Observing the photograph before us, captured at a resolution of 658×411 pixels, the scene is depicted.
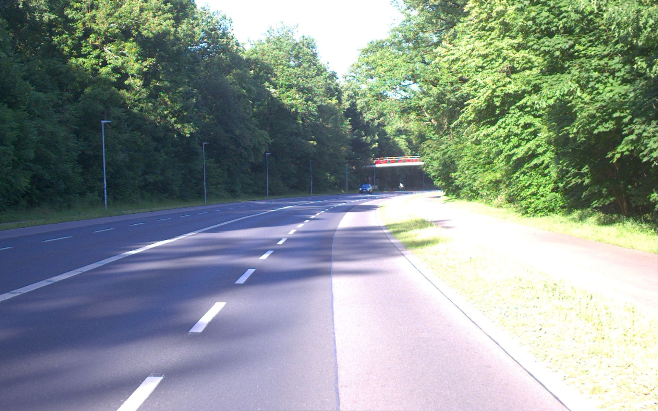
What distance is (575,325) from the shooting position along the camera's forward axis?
1304 cm

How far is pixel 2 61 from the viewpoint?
42.3 metres

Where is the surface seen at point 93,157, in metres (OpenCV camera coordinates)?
(-15.69, -2.92, 78.78)

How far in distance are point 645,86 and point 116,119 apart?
5459 centimetres

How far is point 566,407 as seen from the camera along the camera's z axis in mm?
8463

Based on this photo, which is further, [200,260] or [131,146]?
[131,146]

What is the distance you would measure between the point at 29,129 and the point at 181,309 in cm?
4440

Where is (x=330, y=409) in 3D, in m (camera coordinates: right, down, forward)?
(0.02, 1.47, 8.33)

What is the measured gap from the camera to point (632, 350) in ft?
35.7

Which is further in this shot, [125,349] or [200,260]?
[200,260]

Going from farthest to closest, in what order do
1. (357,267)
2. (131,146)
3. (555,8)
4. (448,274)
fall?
(131,146) → (555,8) → (357,267) → (448,274)

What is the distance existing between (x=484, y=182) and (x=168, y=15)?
23.2 meters

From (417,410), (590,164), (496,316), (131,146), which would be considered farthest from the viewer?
(131,146)

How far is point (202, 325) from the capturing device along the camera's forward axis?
13.1 metres

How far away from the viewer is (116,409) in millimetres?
8287

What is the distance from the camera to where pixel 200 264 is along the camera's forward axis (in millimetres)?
22979

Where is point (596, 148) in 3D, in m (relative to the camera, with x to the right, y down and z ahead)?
(7.70, -1.49, 33.47)

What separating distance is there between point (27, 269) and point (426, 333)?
10.8 meters

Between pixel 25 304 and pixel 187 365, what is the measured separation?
586cm

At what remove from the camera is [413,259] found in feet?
84.6

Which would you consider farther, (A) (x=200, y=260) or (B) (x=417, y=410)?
(A) (x=200, y=260)

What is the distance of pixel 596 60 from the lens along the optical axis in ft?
91.5

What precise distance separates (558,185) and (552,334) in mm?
32956
